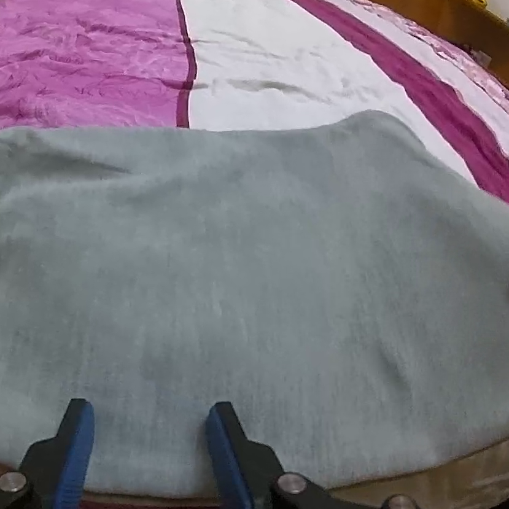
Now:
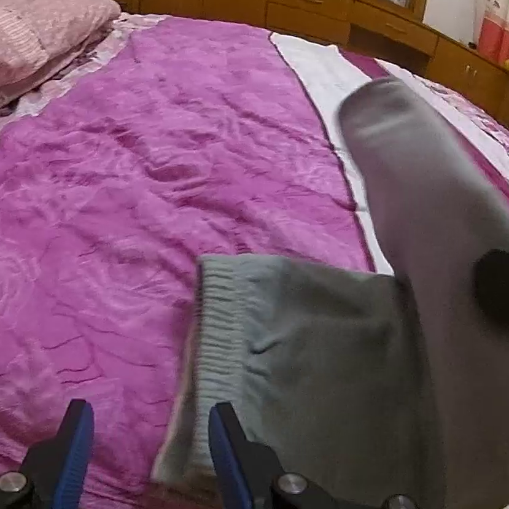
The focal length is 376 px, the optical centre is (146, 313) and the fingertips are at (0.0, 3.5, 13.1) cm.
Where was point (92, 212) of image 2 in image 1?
out of view
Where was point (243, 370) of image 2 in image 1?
out of view
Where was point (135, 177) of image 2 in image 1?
out of view
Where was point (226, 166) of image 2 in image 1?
[26, 71]
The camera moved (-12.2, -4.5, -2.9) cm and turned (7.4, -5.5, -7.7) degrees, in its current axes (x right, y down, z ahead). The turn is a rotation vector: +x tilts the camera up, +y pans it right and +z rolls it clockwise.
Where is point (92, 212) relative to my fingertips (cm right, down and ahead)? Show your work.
In image 1: out of view, so can't triangulate
Depth by eye ≈ 29.2 cm
Right of the camera ≈ -4.4 cm
Down from the camera ≈ -8.1 cm
From the fingertips = (right, down, depth) - fingertips = (-4.4, -8.1, 29.2) - (0.0, 3.5, 13.1) = (-4.4, -11.6, 16.1) cm
Would the fingertips close on that exact spot? no
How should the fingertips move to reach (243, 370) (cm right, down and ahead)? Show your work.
In image 1: out of view, so can't triangulate
Depth by eye ≈ 17.2 cm
Right of the camera ≈ 4.6 cm
Down from the camera ≈ 2.7 cm
From the fingertips = (right, down, depth) - fingertips = (4.6, 2.7, 17.2) - (0.0, 3.5, 13.1) = (4.6, -0.8, 4.1) cm
Would the fingertips close on that exact spot? no
